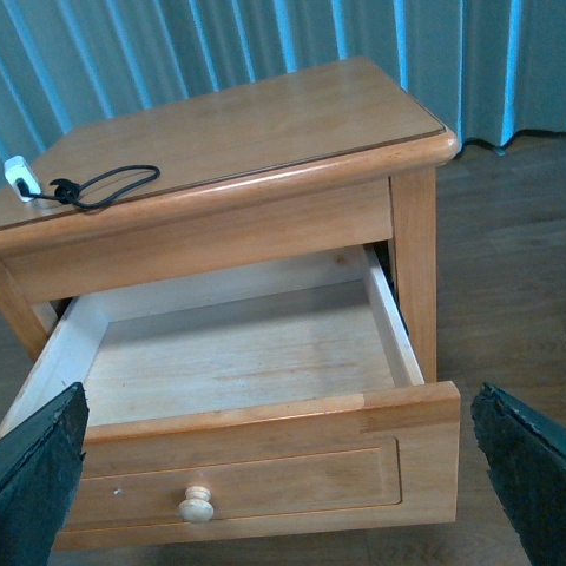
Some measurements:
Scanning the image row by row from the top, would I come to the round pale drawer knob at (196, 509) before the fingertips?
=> no
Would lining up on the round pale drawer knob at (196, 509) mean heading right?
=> no
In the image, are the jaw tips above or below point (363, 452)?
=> above
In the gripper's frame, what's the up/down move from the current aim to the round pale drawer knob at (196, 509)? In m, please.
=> down by 0.223
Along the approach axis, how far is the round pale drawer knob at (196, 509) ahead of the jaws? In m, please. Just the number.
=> 0.127
